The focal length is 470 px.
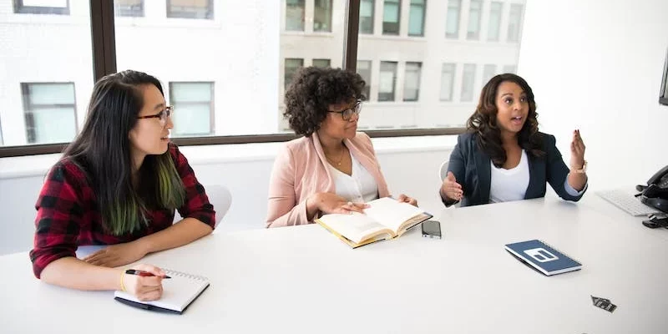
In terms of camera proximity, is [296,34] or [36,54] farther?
[296,34]

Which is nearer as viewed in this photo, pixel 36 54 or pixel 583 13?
pixel 36 54

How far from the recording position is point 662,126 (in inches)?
115

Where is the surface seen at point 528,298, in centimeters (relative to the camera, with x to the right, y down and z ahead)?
(53, 36, 129)

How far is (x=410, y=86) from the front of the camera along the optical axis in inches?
157

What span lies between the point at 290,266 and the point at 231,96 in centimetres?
213

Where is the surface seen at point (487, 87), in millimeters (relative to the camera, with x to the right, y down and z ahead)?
(737, -384, 2268)

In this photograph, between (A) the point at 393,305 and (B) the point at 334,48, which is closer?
(A) the point at 393,305

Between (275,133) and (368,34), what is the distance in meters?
1.05

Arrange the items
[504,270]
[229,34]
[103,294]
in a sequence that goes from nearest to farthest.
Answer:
[103,294]
[504,270]
[229,34]

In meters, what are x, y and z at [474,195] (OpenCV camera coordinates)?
(0.66, 0.13, 2.20)

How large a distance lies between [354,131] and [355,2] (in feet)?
5.36

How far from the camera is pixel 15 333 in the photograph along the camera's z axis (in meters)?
1.02

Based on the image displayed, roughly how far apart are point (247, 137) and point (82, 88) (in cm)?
104

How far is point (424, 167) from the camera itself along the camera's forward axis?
3543 millimetres

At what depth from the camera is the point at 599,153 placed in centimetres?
334

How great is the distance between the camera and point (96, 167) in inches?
53.9

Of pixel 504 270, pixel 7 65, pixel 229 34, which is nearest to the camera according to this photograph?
pixel 504 270

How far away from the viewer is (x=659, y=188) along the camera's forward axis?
208cm

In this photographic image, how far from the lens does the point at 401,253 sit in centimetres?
152

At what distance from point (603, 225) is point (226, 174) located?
2021 mm

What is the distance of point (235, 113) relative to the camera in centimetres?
331

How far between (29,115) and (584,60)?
3.65 metres
